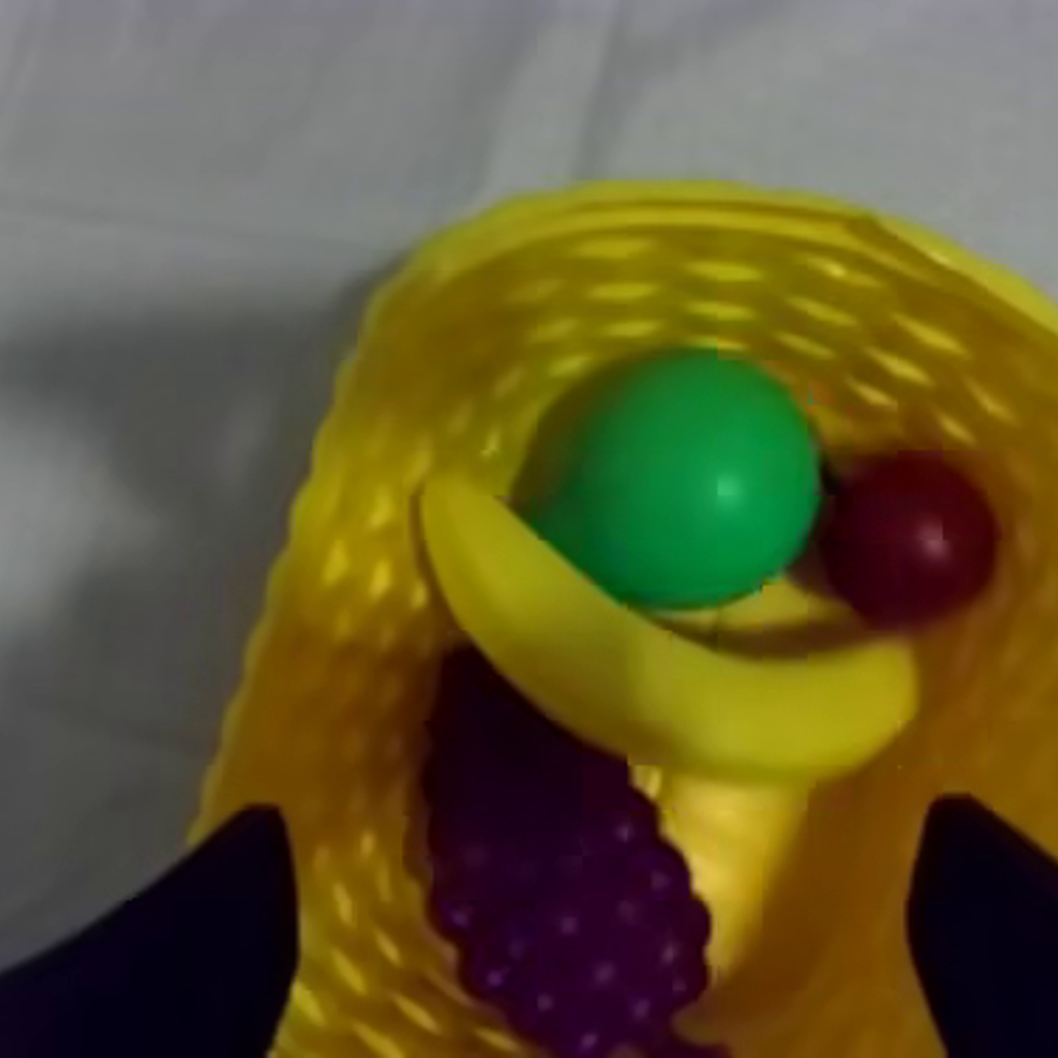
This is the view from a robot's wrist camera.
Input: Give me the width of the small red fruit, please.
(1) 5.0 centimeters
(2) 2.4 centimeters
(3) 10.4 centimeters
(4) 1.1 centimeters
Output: 1
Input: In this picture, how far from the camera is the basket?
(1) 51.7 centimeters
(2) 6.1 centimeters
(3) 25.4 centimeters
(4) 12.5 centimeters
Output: 3
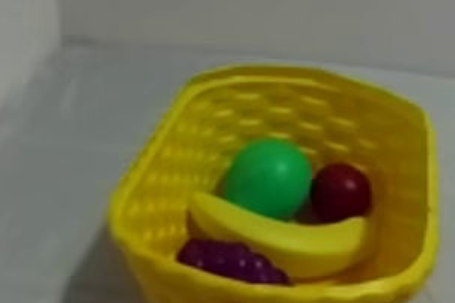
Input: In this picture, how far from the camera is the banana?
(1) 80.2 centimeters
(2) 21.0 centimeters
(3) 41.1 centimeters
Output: 3
